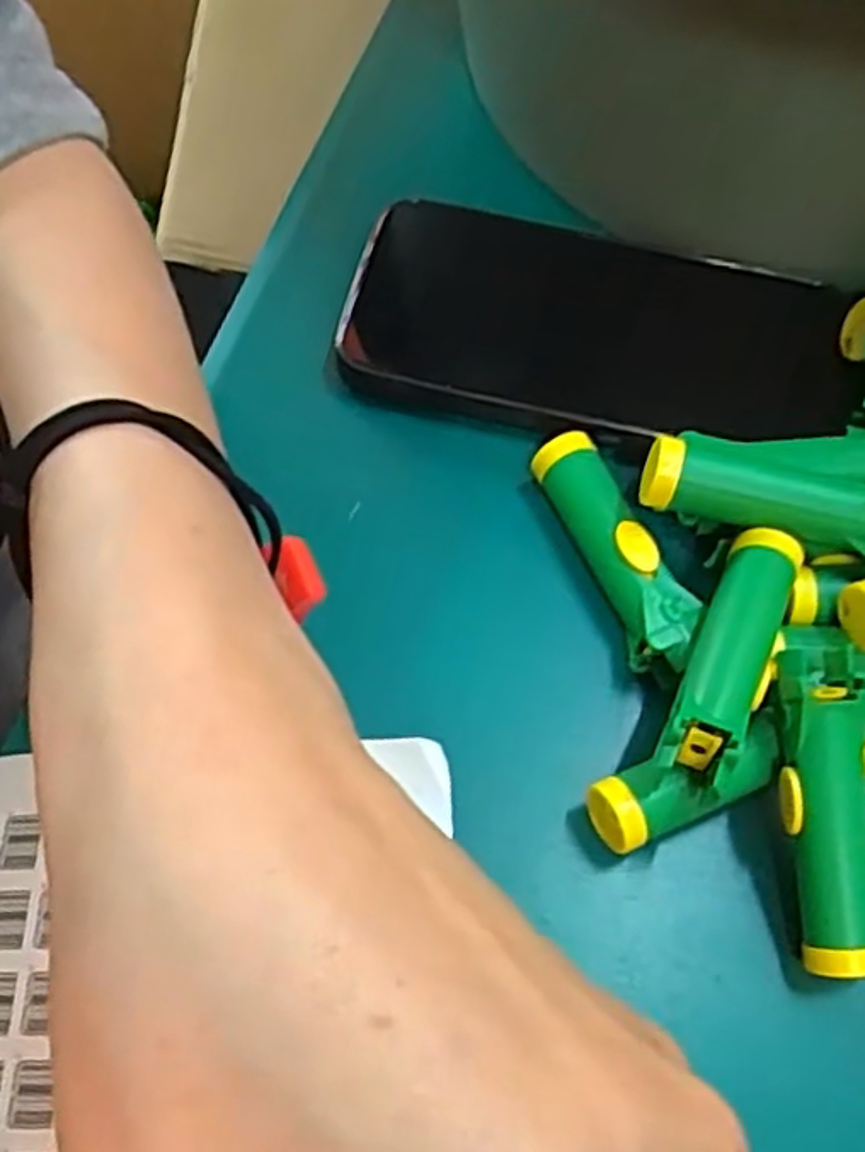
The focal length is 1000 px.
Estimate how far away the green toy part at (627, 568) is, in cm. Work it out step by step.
Opposite edges: (559, 434), (682, 669)
Real span ≈ 7.7 cm
Span in the image = √((682 − 559)² + (669 − 434)²) = 265 px
Distance from the camera = focal length × real span / span in the image = 1000 × 7.7 / 265 = 29.1 cm
